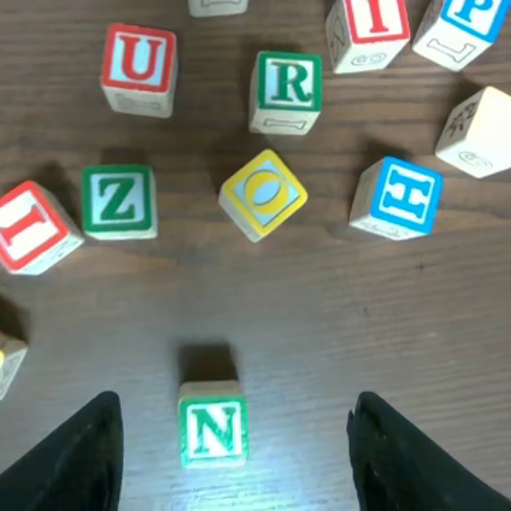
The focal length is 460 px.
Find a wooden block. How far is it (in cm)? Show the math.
Position in the image: (263, 192)
Edge pixels: (241, 170), (283, 222)
Apparent size = sqrt((283 - 241)^2 + (222 - 170)^2) = 67 px
True size: about 3.0 cm
Depth = focal length * true size / apparent size = 460 * 3.0 / 67 = 20.6 cm
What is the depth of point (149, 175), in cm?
20.3
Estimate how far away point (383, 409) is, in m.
0.080
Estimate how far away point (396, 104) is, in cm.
24.8
